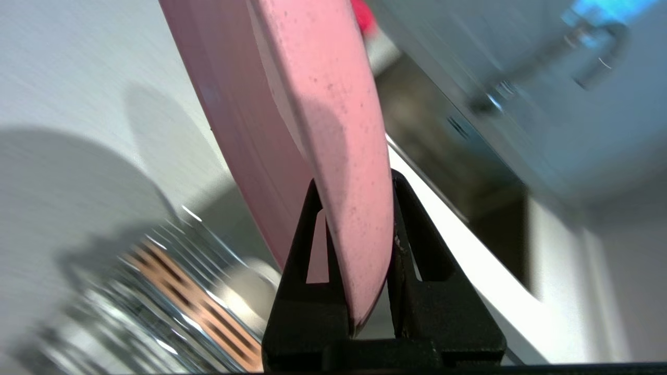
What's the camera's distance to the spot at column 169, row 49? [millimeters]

411 mm.

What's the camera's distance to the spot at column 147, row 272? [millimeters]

268 mm.

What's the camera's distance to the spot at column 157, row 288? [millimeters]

266 mm.

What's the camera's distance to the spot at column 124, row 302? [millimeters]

251 mm.

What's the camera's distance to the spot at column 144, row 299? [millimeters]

259 mm.

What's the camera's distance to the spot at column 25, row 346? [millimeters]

210 mm.

